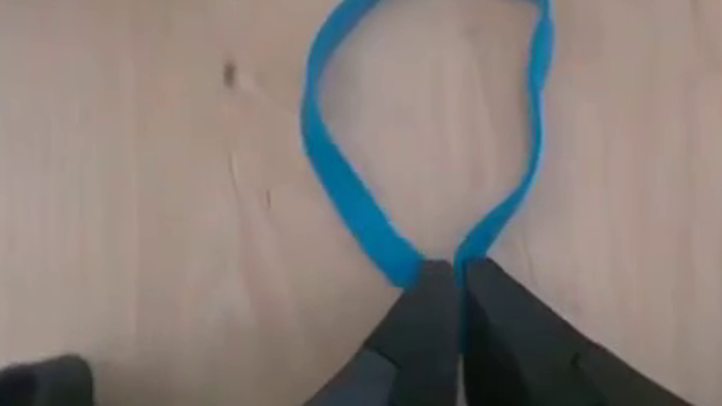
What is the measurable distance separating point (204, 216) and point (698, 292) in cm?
8.0

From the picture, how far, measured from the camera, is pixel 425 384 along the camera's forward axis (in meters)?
0.068

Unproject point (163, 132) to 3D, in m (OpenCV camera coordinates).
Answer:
(-0.034, -0.012, 0.118)

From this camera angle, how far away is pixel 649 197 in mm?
106

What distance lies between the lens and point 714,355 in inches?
3.90

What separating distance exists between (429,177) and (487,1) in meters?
0.034

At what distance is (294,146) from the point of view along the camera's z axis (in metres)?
0.115

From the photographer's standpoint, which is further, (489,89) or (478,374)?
(489,89)

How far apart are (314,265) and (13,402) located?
0.048 metres

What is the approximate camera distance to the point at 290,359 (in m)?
0.106

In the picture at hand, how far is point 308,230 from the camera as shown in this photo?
111 millimetres

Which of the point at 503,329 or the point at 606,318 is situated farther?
the point at 606,318

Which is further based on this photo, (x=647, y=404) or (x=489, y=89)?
(x=489, y=89)

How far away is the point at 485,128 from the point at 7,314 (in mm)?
85

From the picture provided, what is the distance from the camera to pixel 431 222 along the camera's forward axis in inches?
4.28

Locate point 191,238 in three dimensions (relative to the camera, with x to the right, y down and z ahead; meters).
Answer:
(-0.028, 0.006, 0.113)

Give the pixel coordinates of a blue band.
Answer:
[429,105]

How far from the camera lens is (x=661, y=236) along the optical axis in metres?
0.104
